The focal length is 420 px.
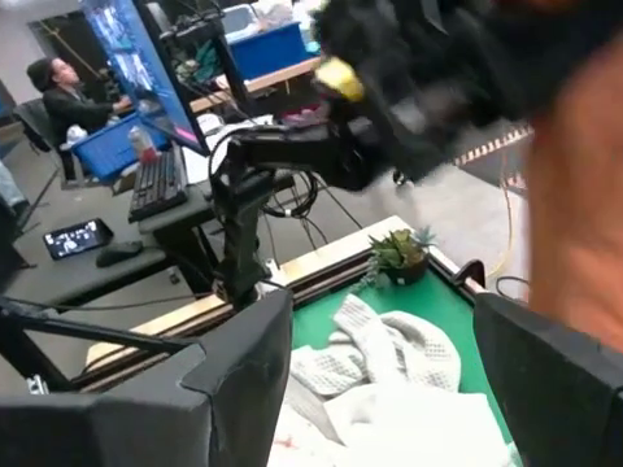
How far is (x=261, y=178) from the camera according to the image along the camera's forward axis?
56.9 cm

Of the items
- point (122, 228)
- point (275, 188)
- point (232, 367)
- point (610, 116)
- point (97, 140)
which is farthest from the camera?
point (97, 140)

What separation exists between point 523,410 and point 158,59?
0.946 m

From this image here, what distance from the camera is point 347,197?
10.087 feet

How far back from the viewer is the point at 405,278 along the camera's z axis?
816 millimetres

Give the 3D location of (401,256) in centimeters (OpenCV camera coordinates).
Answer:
(17.2, 4.3, 79.1)

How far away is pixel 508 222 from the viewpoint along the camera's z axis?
89.47 inches

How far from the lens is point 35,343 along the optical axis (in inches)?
29.43

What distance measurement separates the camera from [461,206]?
2.551 m

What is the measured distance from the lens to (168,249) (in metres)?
1.100

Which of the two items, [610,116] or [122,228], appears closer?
[610,116]

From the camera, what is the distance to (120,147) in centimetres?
240.1

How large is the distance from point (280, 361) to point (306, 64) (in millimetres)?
2720

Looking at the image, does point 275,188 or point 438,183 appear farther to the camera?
point 438,183

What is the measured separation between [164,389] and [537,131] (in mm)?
208

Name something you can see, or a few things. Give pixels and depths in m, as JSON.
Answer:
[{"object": "desk", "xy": [175, 208], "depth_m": 1.101}]

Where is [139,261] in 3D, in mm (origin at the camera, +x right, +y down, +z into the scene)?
(-431, 70, 1101)

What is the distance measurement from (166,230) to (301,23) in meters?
1.965
